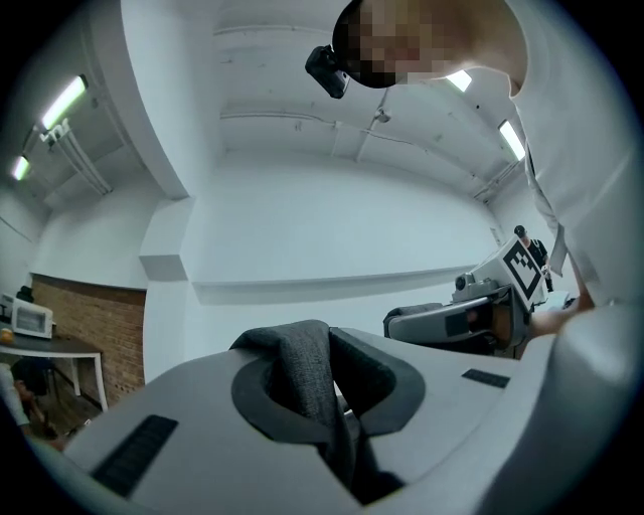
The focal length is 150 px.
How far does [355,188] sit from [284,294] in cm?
127.6

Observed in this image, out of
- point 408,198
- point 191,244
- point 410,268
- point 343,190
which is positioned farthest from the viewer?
point 408,198

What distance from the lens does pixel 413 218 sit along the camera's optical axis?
1595 millimetres

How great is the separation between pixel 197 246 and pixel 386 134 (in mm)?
2395

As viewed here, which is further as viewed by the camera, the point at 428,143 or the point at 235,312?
the point at 428,143

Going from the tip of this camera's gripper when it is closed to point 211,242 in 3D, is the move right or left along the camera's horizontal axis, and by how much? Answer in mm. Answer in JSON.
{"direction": "left", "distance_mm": 862}

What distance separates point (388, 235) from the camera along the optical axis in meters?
1.42

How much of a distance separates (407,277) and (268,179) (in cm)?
167.7

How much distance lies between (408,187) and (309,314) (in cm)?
197.6

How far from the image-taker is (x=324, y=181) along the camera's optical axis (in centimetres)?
148.6

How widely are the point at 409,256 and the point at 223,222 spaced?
1.70 m

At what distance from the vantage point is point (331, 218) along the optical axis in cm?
133.0

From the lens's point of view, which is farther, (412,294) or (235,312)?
(412,294)

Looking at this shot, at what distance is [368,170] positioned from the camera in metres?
1.74

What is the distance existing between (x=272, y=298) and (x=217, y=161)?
1.56 m

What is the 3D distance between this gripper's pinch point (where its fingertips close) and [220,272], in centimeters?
113.7

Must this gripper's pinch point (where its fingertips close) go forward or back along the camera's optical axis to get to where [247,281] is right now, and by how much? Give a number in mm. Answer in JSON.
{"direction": "forward", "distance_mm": 967}

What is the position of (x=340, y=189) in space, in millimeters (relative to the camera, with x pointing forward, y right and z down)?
(1489, 183, -672)

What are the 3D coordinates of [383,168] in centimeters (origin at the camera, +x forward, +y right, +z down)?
(183.8, 83.1, -118.0)

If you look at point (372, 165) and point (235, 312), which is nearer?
point (235, 312)

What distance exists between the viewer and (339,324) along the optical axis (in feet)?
3.79

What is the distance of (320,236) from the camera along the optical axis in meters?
1.24

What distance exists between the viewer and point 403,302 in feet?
4.34

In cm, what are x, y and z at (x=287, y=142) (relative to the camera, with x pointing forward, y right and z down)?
(162.3, -44.0, -140.3)

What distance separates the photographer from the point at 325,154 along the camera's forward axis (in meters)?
1.67

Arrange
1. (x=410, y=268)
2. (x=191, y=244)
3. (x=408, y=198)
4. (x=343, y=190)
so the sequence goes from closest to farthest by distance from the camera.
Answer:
(x=191, y=244)
(x=410, y=268)
(x=343, y=190)
(x=408, y=198)

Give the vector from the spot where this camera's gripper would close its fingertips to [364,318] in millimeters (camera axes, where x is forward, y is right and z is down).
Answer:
(1097, 345, 481)
